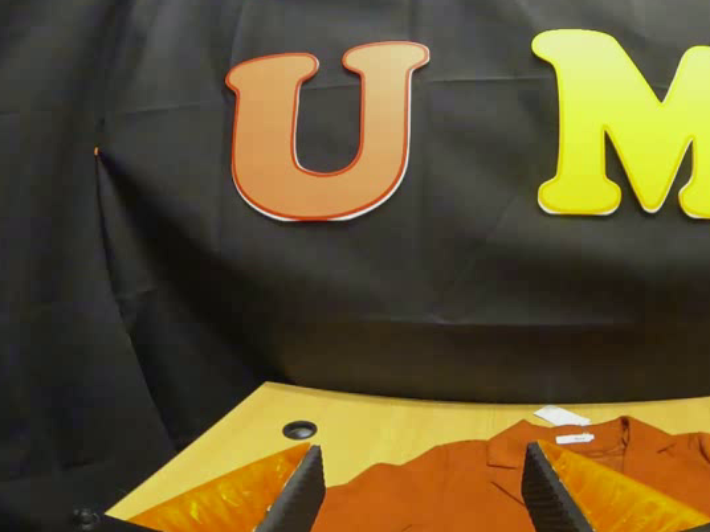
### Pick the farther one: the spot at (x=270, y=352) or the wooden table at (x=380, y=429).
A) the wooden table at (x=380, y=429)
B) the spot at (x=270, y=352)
B

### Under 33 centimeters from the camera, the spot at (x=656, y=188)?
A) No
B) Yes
A

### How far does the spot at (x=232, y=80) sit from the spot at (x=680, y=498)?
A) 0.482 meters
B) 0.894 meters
B

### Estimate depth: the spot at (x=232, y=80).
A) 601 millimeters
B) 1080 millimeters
A

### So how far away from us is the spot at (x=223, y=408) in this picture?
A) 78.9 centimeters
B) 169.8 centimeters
A

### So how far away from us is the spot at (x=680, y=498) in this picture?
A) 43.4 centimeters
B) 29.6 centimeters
B

